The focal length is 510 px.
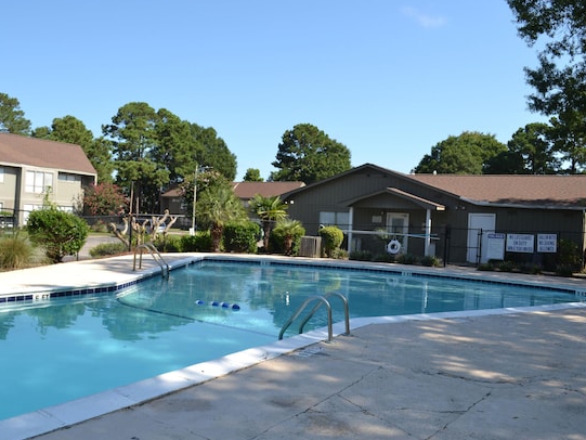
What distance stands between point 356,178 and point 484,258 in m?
6.93

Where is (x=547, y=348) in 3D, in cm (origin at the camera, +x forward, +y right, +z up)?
(640, 316, -159)

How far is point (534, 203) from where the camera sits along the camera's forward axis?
20122mm

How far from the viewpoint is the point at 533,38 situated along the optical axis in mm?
17287

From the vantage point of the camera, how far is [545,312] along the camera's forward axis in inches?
363

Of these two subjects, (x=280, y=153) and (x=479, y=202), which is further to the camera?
(x=280, y=153)

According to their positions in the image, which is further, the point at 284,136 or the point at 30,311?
the point at 284,136

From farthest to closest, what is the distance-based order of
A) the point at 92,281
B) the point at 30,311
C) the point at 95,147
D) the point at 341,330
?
the point at 95,147 > the point at 92,281 > the point at 30,311 > the point at 341,330

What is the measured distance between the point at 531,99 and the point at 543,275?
6.18 metres

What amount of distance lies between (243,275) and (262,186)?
36544 mm

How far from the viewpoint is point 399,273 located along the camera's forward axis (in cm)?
1769

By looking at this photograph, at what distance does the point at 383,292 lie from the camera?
13.9 meters

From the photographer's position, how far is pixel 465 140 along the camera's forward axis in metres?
57.1

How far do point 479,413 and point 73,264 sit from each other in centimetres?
1304

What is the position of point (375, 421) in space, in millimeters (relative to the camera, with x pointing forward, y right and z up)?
(3802, 607, -1482)

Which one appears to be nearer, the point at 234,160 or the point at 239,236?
the point at 239,236

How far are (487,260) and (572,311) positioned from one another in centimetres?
1058

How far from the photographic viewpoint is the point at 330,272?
58.1 feet

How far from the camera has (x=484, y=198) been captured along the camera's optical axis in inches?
837

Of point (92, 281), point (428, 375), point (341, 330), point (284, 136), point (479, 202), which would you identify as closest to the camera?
point (428, 375)

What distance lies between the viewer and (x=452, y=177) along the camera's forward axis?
2499cm

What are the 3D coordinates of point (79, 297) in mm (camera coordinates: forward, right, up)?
(10437, -4333, -1572)

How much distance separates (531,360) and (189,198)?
42702mm
